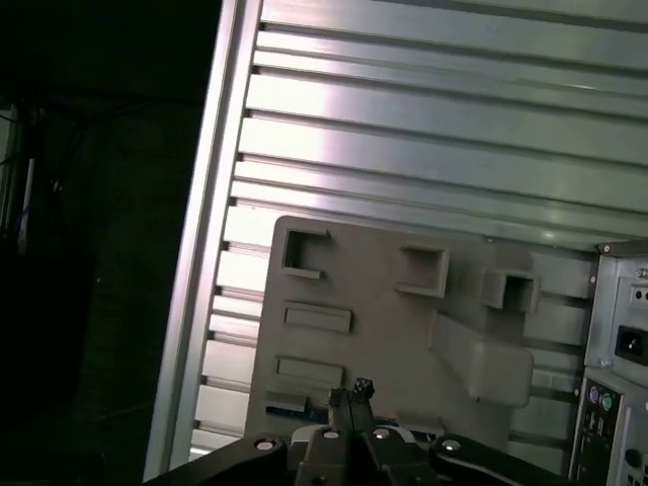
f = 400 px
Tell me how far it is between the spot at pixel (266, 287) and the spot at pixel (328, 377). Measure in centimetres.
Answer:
9.1
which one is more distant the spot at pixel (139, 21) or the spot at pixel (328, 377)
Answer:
spot at pixel (139, 21)
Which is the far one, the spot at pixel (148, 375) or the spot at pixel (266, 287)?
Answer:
spot at pixel (148, 375)
